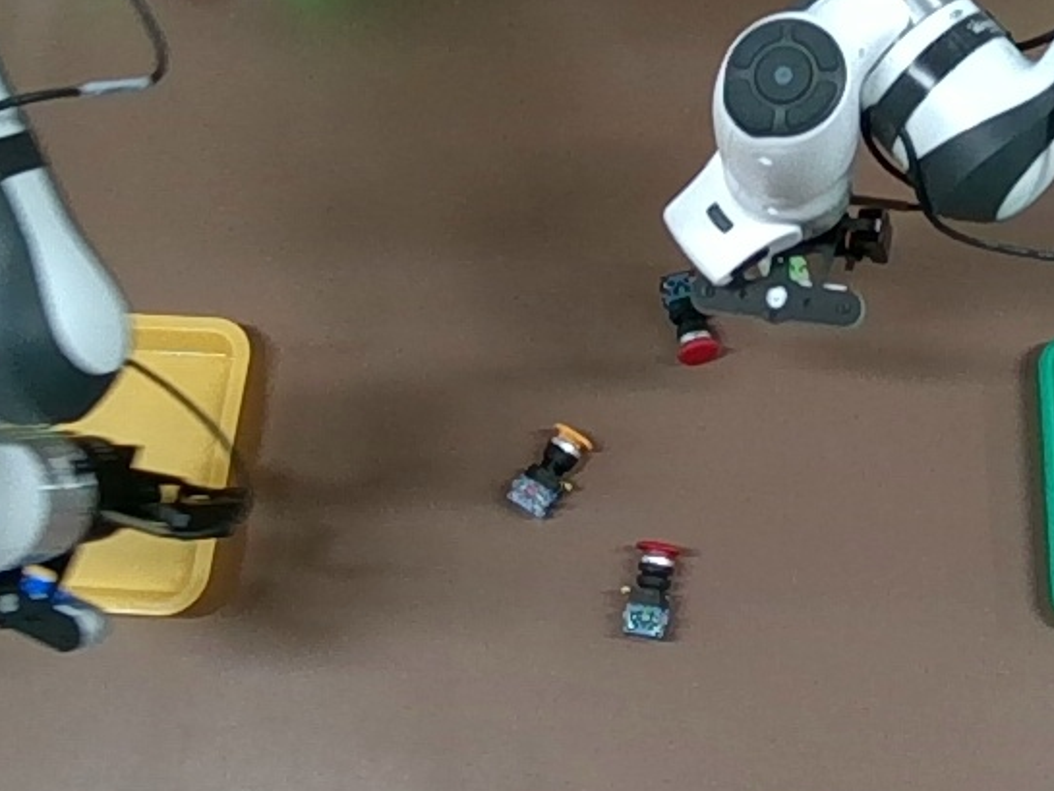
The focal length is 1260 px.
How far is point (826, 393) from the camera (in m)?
1.115
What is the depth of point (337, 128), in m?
1.221
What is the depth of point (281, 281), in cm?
116.3
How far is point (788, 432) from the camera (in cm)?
110.4
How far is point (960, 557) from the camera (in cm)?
106.4
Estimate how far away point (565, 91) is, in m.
1.233
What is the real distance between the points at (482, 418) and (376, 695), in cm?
24.9
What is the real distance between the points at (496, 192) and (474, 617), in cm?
40.1
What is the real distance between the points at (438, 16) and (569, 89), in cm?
16.2
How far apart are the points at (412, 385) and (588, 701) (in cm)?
32.0
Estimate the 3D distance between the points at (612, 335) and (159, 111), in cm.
51.0
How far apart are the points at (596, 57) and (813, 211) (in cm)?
50.3
